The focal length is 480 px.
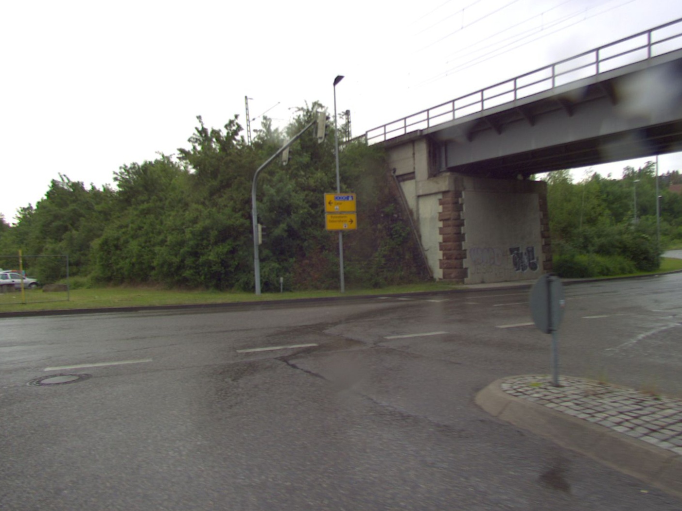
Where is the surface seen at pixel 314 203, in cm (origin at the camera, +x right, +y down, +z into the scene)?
(-149, -282, 2694)

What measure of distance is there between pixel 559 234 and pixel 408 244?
14.7m

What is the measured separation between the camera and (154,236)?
26.0 meters

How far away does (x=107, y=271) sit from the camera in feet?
97.0

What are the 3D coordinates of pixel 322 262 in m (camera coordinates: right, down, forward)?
(-1.01, 0.34, 26.06)

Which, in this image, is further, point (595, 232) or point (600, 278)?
point (595, 232)

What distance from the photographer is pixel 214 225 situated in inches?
925

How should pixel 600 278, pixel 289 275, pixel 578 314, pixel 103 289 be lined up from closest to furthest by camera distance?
pixel 578 314
pixel 289 275
pixel 103 289
pixel 600 278

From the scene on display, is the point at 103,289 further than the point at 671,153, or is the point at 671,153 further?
the point at 103,289

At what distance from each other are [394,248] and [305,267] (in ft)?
18.2

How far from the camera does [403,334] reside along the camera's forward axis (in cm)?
1032

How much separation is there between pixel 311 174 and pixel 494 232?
11.4 meters

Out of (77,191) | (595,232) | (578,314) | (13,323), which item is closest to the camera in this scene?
(578,314)

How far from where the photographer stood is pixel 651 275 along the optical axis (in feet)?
113

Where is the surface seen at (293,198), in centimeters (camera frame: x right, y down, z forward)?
(-254, -292, 2555)

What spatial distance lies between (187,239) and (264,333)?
13425mm

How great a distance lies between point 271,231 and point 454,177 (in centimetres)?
1111

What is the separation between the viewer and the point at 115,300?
71.8 feet

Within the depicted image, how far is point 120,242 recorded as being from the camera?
94.0 ft

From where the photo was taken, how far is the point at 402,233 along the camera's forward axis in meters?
28.8

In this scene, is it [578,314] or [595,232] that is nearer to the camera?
[578,314]

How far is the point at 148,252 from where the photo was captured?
26435 mm

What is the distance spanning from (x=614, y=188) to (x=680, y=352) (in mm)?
41841
